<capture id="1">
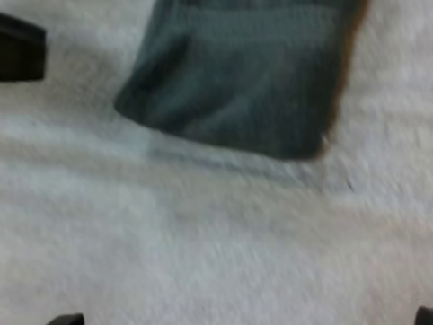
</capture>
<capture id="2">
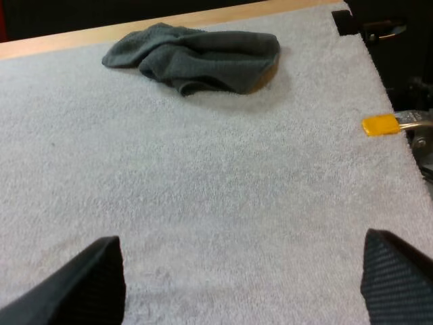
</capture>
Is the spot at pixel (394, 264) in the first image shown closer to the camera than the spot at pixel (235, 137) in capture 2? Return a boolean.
true

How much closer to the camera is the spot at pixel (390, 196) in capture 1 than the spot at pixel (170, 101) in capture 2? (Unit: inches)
5.5

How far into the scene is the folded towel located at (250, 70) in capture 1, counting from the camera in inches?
15.9

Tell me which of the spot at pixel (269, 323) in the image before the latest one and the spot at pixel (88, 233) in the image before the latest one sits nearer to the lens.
spot at pixel (269, 323) in the image before the latest one

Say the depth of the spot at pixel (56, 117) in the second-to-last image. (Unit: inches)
18.3

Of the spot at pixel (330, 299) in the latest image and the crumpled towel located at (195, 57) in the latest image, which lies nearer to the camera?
spot at pixel (330, 299) in the latest image

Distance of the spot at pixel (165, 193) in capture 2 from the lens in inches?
15.7

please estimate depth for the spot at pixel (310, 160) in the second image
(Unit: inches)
15.7

